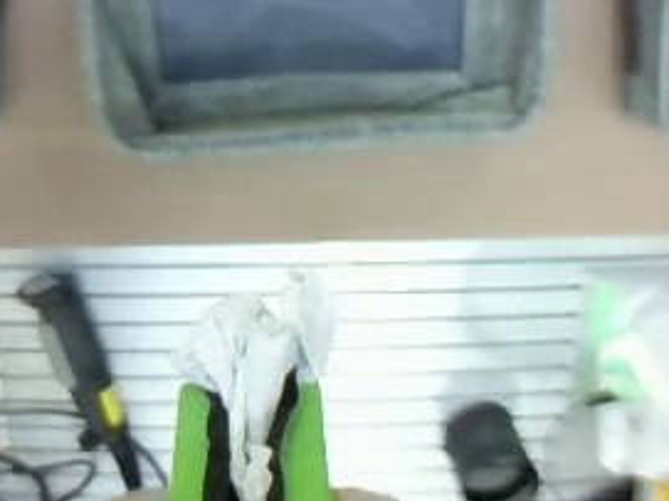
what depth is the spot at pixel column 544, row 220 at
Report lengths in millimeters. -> roughly 675 mm
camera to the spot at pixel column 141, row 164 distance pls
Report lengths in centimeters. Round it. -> roughly 62 cm
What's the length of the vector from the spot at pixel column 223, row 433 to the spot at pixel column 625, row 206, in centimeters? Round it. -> roughly 60 cm
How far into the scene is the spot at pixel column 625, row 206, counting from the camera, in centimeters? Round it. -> roughly 68 cm
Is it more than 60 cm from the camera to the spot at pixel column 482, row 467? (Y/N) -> Y
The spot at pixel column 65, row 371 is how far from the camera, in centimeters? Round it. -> roughly 80 cm
